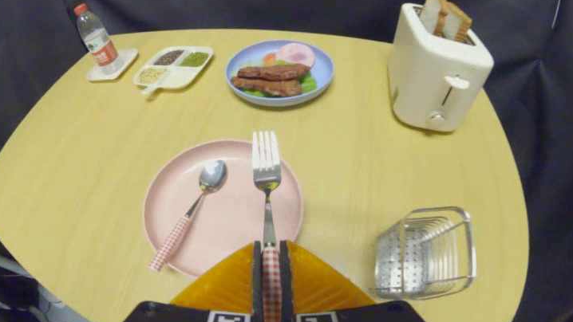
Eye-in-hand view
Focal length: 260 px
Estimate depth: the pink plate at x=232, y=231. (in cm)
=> 30.5 cm
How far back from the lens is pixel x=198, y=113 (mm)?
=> 425 mm
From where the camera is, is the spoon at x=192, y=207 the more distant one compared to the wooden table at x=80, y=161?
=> nope
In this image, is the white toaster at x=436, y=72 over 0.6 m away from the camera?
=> nope
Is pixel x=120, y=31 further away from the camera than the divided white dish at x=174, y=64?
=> yep
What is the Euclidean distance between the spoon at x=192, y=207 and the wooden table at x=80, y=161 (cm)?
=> 26.6 cm
